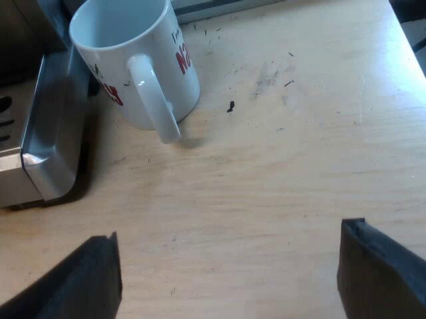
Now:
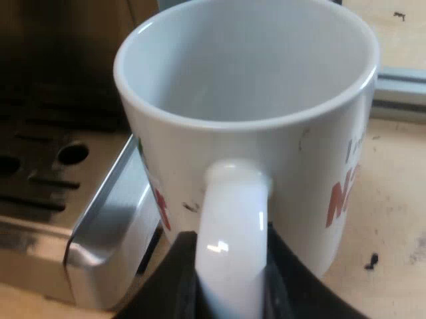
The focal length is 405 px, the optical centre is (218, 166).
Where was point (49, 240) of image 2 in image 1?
[6, 158]
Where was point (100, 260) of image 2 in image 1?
[46, 157]
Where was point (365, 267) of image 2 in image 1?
[227, 111]
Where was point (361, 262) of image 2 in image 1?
[224, 109]
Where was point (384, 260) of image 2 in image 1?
[238, 102]
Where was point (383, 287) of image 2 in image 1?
[240, 117]
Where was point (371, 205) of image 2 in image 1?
[224, 73]
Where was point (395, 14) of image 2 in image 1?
out of view
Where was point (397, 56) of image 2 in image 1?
out of view
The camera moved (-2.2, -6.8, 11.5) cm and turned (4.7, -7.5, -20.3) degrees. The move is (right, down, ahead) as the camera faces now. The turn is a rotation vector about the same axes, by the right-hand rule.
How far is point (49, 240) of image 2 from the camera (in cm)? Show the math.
Same point in image 1: (6, 158)
Lens distortion: small
With the camera's turn undone = (6, 158) rotated by (-4.7, 7.5, 20.3) degrees = (79, 130)
Disparity in y = 130 - 240 = -110 px
Pixels from centre = 130 - 166 = -36 px
Depth = (focal length * move down - pixels from centre * move ahead) / disparity = (405 * (-6.8) - (-36) * 11.5) / (-110) = (-2754 - (-414)) / (-110) = -2340 / (-110) = 21.3 cm
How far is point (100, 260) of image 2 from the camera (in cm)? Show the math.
Same point in image 1: (46, 157)
Lens distortion: small
With the camera's turn undone = (46, 157) rotated by (-4.7, 7.5, 20.3) degrees = (112, 142)
Disparity in y = 142 - 260 = -118 px
Pixels from centre = 142 - 166 = -24 px
Depth = (focal length * move down - pixels from centre * move ahead) / disparity = (405 * (-6.8) - (-24) * 11.5) / (-118) = (-2754 - (-276)) / (-118) = -2478 / (-118) = 21.0 cm
